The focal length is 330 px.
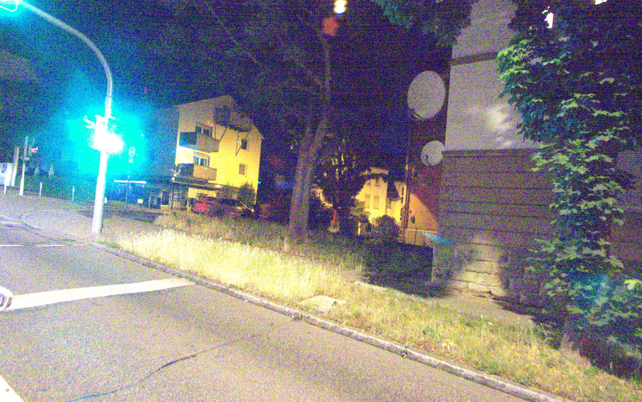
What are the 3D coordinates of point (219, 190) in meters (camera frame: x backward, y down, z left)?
(-33.75, -1.88, 10.55)

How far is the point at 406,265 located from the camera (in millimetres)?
9080

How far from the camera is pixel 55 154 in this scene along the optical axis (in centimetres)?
4838

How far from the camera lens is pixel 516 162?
6618 mm

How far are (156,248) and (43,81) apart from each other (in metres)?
21.0

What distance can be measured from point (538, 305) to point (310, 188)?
7.91m

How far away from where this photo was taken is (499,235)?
6722 millimetres

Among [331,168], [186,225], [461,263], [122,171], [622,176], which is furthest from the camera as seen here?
[122,171]

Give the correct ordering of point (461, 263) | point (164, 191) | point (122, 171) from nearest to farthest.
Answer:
point (461, 263)
point (164, 191)
point (122, 171)

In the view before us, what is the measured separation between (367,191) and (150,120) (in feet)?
82.4

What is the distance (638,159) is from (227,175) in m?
32.6

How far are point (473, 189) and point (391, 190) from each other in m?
37.5

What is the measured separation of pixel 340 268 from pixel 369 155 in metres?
13.5

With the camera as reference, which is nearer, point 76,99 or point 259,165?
point 76,99

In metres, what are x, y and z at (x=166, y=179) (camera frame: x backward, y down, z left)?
(-29.12, -2.57, 13.80)

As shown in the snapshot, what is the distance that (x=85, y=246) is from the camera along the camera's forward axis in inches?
303

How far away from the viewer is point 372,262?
9.52 m

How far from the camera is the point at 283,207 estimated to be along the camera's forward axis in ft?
68.0

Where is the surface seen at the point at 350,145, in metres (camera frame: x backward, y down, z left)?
(-20.22, -3.79, -1.70)

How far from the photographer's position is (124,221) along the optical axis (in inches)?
497

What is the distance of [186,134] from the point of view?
1170 inches

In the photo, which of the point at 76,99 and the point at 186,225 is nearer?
the point at 186,225

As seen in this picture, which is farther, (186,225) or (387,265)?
(186,225)
